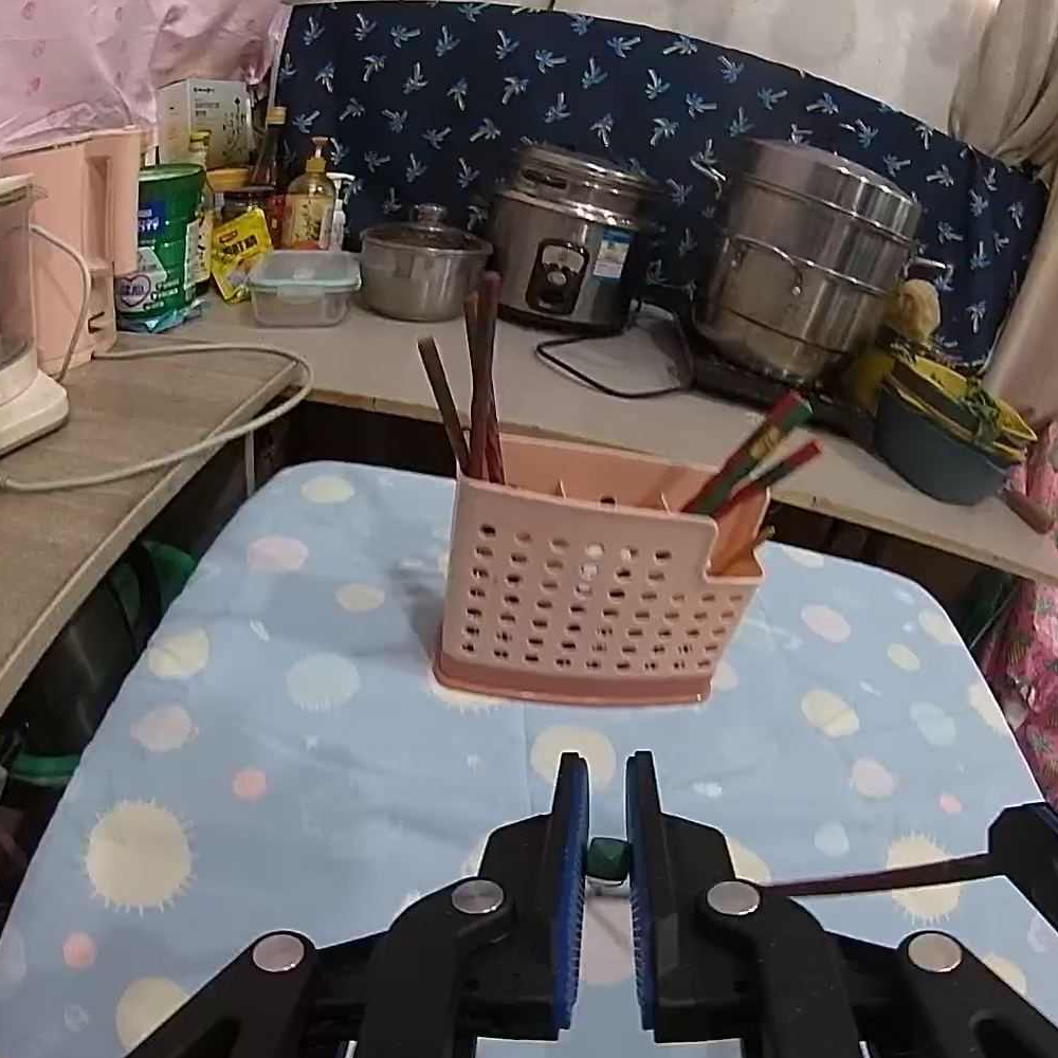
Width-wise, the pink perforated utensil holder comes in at 7 inches.
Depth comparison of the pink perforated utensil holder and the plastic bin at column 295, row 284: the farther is the plastic bin.
